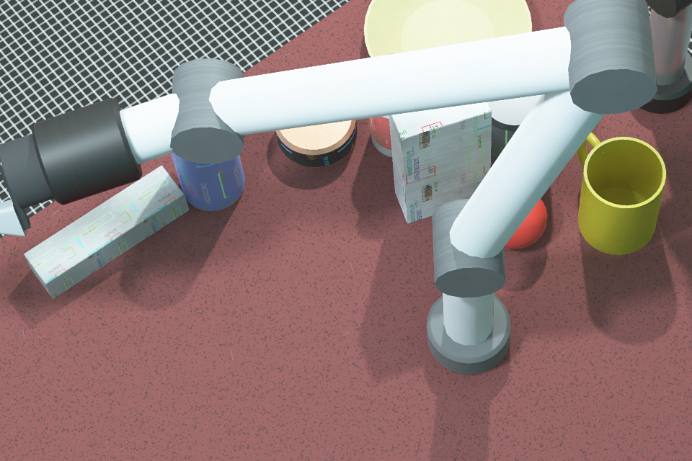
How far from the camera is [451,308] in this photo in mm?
1614

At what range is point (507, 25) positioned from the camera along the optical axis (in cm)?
186.6

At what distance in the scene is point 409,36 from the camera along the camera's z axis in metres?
1.875

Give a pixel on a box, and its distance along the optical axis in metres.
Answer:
[439,156], 1.675 metres

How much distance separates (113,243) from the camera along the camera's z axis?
1755 mm

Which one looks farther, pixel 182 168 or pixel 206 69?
pixel 182 168

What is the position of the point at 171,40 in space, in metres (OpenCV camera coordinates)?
(-0.286, -0.312, 2.862)

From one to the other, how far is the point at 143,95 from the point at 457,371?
1258mm

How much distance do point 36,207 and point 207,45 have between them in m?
0.392

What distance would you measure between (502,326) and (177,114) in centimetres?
41.7

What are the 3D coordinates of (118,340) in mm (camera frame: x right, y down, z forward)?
(-227, 110, 1738)

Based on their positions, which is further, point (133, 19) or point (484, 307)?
point (133, 19)

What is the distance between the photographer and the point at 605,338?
1705 mm

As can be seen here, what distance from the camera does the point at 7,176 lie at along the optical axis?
144.1 centimetres

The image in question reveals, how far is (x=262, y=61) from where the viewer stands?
73.92 inches

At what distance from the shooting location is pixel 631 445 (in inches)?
65.12

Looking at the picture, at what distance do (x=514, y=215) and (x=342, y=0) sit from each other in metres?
1.497

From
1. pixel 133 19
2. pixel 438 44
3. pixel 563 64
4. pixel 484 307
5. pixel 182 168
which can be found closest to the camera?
pixel 563 64
